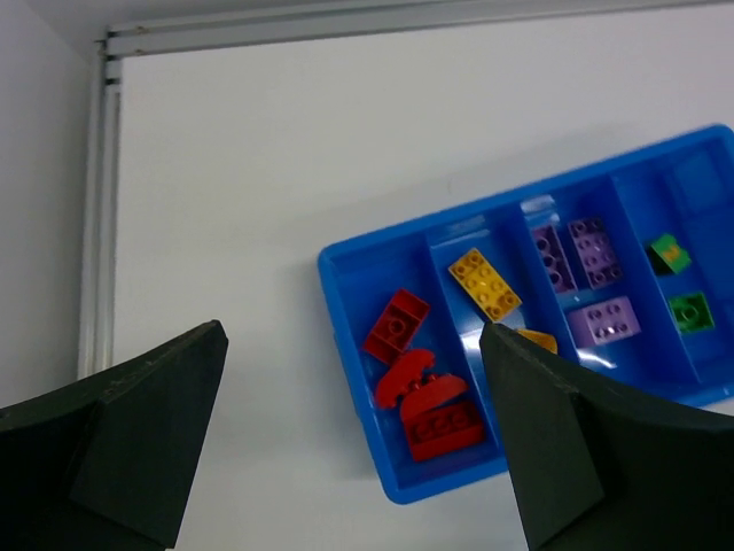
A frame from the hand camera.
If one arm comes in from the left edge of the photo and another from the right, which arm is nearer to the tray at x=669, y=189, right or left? right
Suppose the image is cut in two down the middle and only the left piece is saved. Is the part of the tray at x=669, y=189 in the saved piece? no
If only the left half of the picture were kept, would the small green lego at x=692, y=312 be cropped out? yes
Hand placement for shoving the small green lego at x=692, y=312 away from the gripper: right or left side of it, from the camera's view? left
